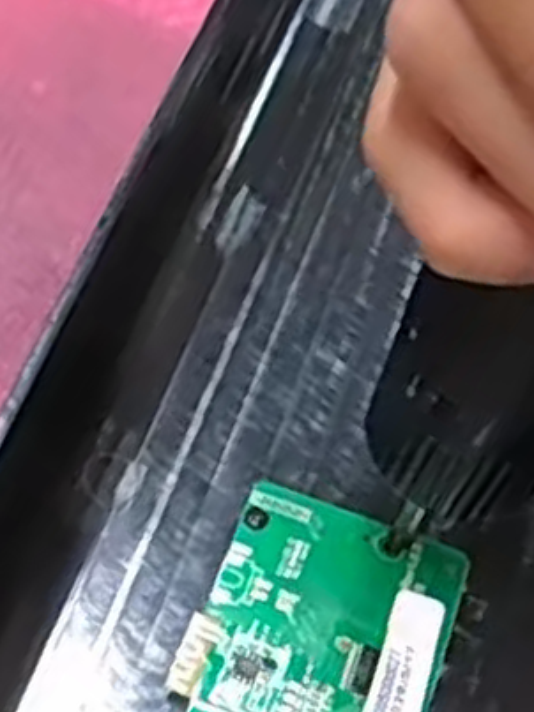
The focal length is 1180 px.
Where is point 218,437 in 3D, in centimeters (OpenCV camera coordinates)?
(-1.1, 1.8, 26.5)

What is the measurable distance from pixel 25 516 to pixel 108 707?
45 millimetres

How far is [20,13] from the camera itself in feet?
1.099

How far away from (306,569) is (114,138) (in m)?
0.131

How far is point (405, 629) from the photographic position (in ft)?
0.789

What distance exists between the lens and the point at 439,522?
0.251 meters

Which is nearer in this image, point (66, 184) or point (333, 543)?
point (333, 543)

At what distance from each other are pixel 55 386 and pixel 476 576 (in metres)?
0.099

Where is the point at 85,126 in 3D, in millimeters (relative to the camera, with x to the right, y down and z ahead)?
(-49, -62, 316)

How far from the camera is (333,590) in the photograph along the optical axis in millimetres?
244

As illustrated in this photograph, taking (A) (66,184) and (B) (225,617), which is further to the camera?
(A) (66,184)

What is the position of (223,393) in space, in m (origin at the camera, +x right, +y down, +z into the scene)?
(-0.010, 0.009, 0.269)

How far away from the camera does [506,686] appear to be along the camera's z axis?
243 mm

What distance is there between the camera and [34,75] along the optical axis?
0.324 metres

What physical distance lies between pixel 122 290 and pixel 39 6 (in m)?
0.115

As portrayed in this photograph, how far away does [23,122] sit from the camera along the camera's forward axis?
31.5cm

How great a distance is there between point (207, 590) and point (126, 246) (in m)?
0.081

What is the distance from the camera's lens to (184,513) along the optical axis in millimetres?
255

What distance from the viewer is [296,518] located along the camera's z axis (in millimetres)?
252
